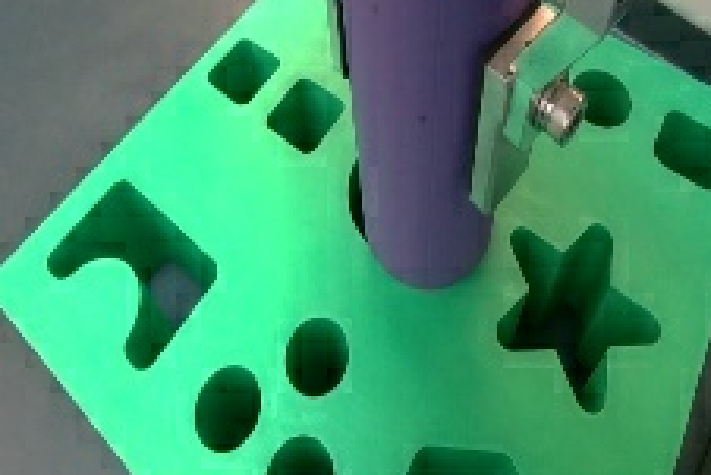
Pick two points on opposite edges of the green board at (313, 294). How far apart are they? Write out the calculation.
Physical size ≈ 24.6 cm
Endpoints: (47, 223), (691, 396)
Size in the image = √((691 - 47)² + (396 - 223)²) = 667 px
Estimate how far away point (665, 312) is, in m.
0.173
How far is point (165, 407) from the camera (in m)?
0.164
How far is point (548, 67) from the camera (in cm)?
10.6
